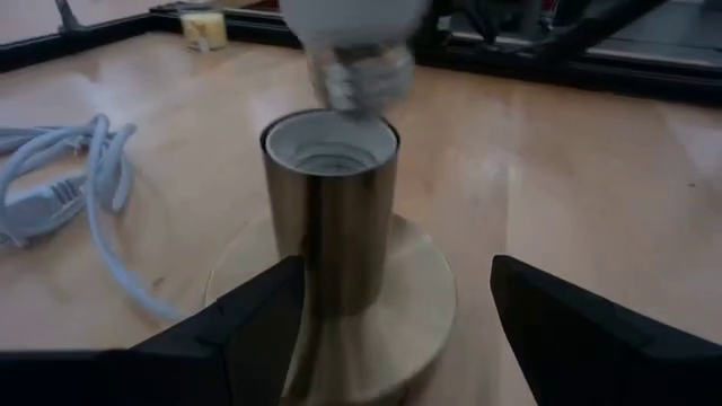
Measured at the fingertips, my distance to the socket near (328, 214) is 2.7 cm.
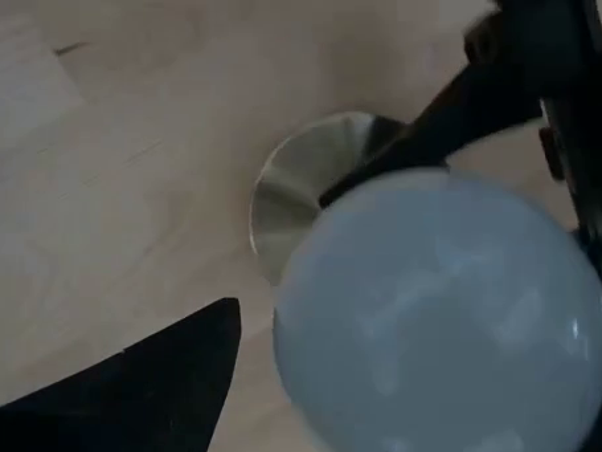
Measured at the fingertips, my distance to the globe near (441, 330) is 4.0 cm.
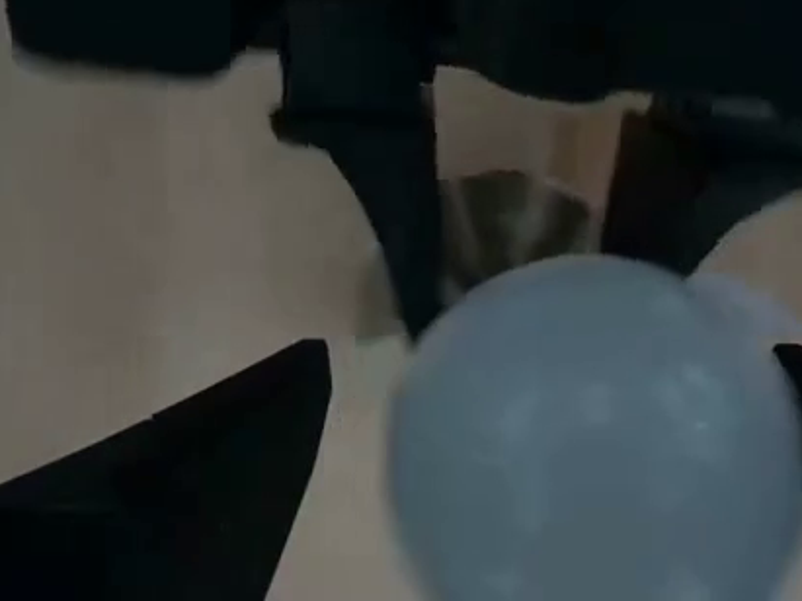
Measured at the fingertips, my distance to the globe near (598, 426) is 2.8 cm.
